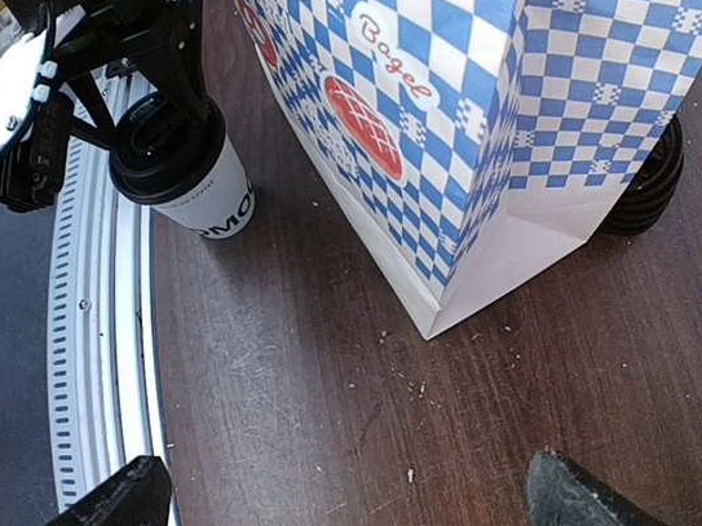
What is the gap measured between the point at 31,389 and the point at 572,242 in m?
0.494

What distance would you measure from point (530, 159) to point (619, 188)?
0.223 ft

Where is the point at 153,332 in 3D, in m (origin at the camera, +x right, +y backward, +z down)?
(-0.166, -0.340, 0.059)

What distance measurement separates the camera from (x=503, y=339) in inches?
11.82

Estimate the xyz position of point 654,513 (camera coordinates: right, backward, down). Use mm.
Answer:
(226, -235, 187)

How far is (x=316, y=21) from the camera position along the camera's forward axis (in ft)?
0.452

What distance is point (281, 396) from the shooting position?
12.17 inches

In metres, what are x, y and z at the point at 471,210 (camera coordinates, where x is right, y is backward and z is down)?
(0.041, -0.145, -0.018)

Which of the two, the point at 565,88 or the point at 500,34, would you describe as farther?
the point at 565,88

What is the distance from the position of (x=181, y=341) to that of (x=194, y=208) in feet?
0.370

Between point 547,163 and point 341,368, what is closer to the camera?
point 547,163

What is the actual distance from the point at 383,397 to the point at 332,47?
0.769 feet

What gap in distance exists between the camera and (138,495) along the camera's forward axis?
0.080m

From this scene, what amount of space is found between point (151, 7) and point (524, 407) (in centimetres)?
33.4

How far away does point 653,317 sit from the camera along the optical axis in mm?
286

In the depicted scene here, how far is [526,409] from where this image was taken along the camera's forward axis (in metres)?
0.281

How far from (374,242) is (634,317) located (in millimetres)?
211

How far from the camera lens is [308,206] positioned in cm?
36.1

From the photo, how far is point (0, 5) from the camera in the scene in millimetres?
592

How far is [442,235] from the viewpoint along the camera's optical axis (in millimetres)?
165

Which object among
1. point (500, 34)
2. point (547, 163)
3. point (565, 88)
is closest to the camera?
point (500, 34)

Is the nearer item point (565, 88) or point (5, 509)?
point (565, 88)

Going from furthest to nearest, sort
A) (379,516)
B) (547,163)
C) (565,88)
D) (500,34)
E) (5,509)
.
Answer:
1. (5,509)
2. (379,516)
3. (547,163)
4. (565,88)
5. (500,34)
